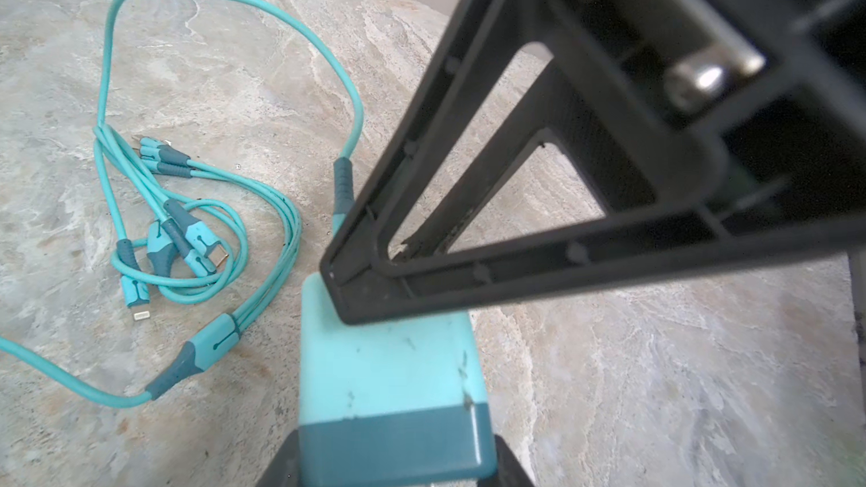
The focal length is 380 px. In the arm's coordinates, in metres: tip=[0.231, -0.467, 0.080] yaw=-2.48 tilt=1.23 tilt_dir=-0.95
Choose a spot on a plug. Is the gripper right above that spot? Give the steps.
Plug: pixel (386, 388)
Spot straight below the gripper: (384, 452)
Offset right in the image ≈ -0.002 m
Offset up in the image ≈ 0.005 m
Image right, in the arm's axes = (cos(yaw), sin(yaw)) = (cos(-2.48), sin(-2.48)) = (-0.789, -0.614)
Image up, in the arm's axes = (-sin(yaw), cos(yaw)) = (0.614, -0.789)
Move = offset right × image right + offset up × image up = -0.002 × (-0.789, -0.614) + 0.005 × (0.614, -0.789) = (0.005, -0.003) m
New position = tip + move = (0.231, -0.467) + (0.005, -0.003) = (0.236, -0.470) m
Length of the move = √(0.005² + (-0.003)²) = 0.006 m
Lined up (within 0.02 m)? 0.006 < 0.02, so yes
